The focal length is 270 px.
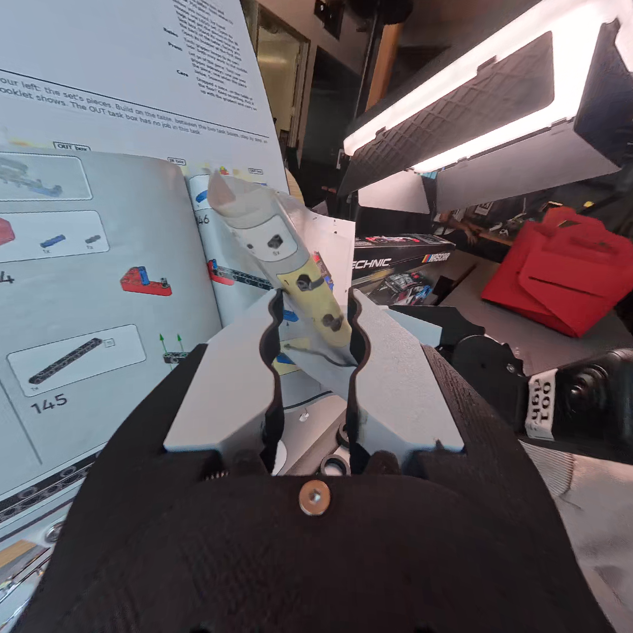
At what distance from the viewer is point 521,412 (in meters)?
0.175

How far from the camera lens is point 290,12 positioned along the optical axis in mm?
3291

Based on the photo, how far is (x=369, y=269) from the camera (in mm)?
446

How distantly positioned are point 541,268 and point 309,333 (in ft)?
3.127

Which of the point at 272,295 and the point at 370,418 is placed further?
the point at 272,295

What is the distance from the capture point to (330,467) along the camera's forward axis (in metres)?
0.376

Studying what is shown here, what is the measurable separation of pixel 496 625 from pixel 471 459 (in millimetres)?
28

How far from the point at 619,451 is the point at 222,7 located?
0.405 meters

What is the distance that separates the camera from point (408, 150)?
282mm

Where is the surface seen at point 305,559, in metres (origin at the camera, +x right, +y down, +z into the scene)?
(-0.002, 0.039, 0.043)

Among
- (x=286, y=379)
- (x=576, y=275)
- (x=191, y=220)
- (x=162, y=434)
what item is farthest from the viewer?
(x=576, y=275)

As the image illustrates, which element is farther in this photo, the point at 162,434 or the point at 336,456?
the point at 336,456

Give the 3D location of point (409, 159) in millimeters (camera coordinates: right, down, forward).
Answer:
(97, -164, 277)

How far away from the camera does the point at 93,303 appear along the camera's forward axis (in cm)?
15.1

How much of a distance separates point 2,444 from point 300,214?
0.702 ft

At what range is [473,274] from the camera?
1.233 meters

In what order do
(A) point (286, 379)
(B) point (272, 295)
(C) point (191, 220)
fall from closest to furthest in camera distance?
(B) point (272, 295)
(C) point (191, 220)
(A) point (286, 379)

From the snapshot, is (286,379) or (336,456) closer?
(286,379)

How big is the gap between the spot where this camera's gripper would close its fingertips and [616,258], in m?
1.005

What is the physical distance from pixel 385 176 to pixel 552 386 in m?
0.255

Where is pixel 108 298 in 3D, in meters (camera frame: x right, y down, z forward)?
(-0.122, -0.010, 0.155)

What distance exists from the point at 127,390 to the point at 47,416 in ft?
0.120

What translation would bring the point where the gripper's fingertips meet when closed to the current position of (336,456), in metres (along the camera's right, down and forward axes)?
(0.029, 0.212, 0.222)

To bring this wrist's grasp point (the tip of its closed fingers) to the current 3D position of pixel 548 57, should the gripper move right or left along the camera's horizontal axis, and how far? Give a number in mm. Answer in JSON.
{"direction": "right", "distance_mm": 167}

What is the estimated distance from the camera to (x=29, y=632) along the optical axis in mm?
39

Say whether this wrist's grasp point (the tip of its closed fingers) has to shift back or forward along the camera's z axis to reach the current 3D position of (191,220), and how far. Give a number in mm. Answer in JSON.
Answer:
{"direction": "forward", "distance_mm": 34}

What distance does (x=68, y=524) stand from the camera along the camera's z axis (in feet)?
0.163
